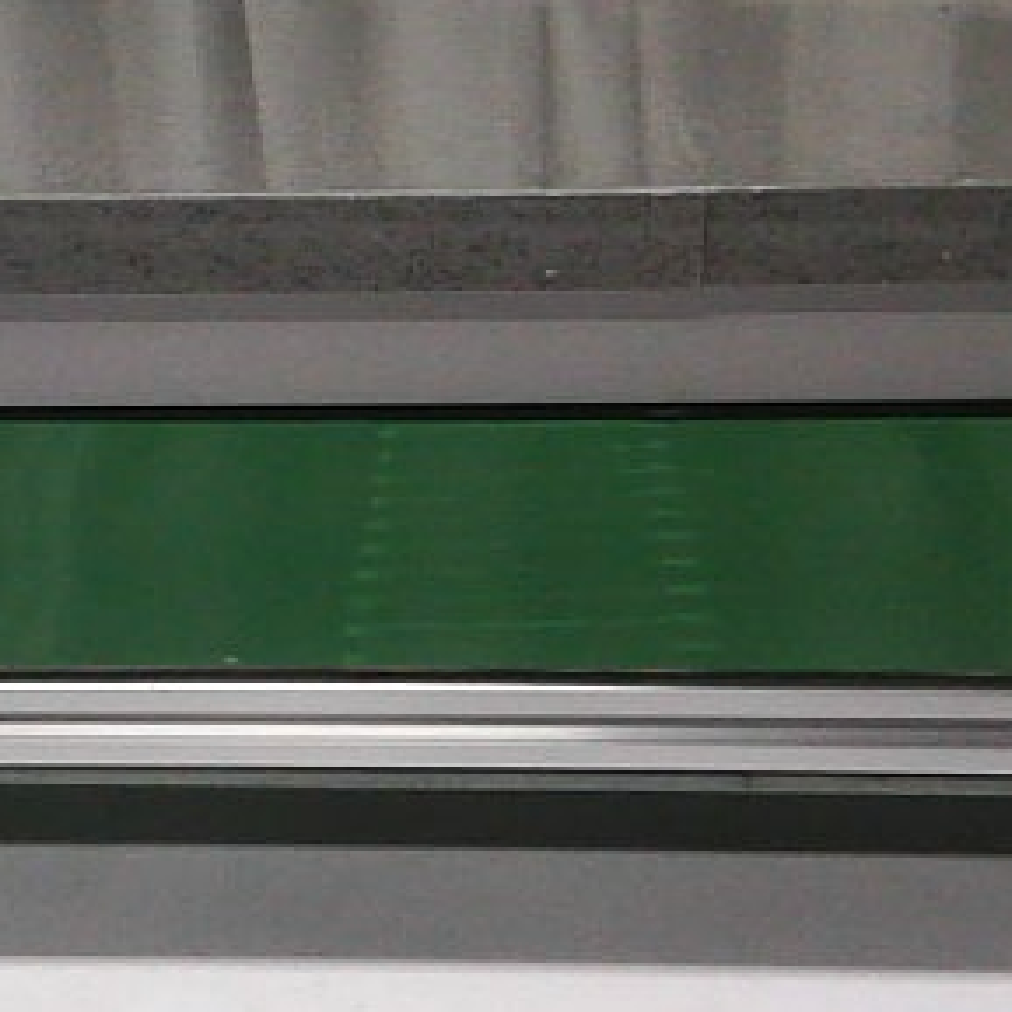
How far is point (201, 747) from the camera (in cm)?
36.7
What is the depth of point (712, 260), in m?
0.651
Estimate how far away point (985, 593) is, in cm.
38.3
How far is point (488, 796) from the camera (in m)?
0.435
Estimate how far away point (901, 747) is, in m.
0.359
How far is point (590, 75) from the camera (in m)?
1.234
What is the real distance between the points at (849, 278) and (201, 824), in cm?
36.2
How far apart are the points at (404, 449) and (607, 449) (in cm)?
5.5
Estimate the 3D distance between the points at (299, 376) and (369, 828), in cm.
31.0
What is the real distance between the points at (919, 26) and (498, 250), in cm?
70.3
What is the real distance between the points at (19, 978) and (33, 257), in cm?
35.8
